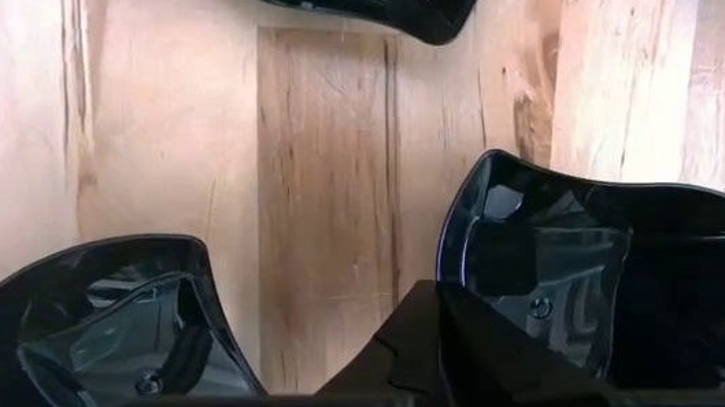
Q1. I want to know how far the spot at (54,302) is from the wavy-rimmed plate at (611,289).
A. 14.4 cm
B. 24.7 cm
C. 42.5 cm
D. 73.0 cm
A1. A

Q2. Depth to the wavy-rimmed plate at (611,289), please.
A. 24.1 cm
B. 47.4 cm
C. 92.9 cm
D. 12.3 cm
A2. D

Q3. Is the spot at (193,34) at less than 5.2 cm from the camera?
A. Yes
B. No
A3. B

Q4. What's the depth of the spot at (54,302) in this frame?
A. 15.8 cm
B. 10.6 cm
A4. B

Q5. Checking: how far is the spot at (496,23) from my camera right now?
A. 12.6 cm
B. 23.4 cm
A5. A

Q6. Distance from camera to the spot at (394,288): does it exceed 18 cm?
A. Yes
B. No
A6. B

